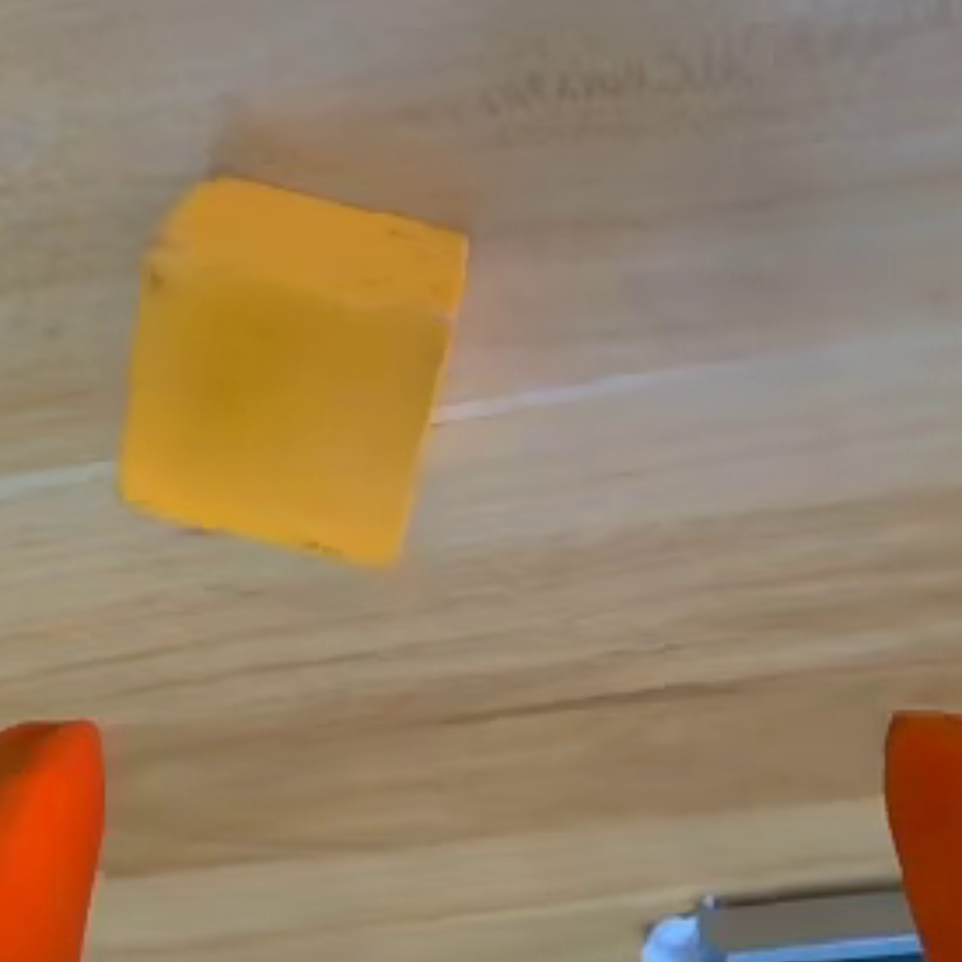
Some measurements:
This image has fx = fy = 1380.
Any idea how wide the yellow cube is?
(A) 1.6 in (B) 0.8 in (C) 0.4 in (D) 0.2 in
(A) 1.6 in
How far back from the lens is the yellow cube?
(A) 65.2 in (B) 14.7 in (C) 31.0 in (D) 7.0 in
(D) 7.0 in
